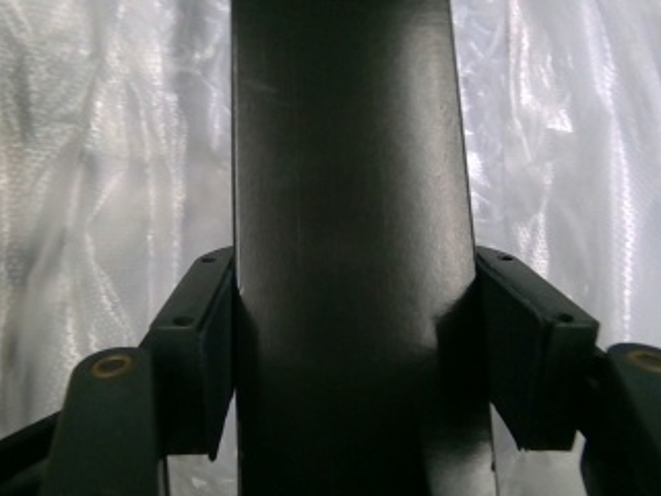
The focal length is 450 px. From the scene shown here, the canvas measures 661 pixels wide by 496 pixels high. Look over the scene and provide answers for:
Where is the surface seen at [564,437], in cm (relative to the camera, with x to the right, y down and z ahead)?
(3.9, 3.1, 7.5)

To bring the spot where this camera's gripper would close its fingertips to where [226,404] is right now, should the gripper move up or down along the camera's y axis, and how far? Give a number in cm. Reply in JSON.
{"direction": "down", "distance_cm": 2.2}

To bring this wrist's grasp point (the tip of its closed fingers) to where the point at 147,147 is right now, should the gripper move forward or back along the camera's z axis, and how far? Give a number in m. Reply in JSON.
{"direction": "forward", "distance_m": 0.021}

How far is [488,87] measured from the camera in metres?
0.151

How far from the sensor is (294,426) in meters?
0.082

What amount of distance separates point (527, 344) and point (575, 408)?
0.013 meters

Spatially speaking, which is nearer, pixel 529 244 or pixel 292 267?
pixel 292 267

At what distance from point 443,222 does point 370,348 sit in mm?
29

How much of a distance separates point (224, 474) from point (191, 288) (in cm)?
5.3

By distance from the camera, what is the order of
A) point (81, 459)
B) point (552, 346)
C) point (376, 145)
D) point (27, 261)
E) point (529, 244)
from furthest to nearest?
point (529, 244) > point (27, 261) > point (376, 145) > point (552, 346) > point (81, 459)

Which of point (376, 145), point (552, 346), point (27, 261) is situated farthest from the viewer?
point (27, 261)

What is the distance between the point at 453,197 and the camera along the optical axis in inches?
3.57

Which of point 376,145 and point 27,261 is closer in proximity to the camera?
point 376,145

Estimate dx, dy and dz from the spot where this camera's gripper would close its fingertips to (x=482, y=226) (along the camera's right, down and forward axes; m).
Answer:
(0.043, -0.013, 0.032)

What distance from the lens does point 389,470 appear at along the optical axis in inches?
3.19

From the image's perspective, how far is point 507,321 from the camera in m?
0.079

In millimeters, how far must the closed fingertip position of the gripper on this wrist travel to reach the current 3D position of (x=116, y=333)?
69

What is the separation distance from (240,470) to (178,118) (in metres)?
0.103

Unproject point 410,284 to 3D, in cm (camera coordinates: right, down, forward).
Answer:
(1.5, 0.7, 8.7)

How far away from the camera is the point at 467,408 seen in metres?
0.084

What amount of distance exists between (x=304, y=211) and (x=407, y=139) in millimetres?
26

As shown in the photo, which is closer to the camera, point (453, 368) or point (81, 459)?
point (81, 459)

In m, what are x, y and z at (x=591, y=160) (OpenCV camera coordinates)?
(0.086, -0.029, 0.151)

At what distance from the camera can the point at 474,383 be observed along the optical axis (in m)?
0.085

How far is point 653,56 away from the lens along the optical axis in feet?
0.517

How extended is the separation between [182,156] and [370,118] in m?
0.070

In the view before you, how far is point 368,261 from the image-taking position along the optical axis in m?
0.087
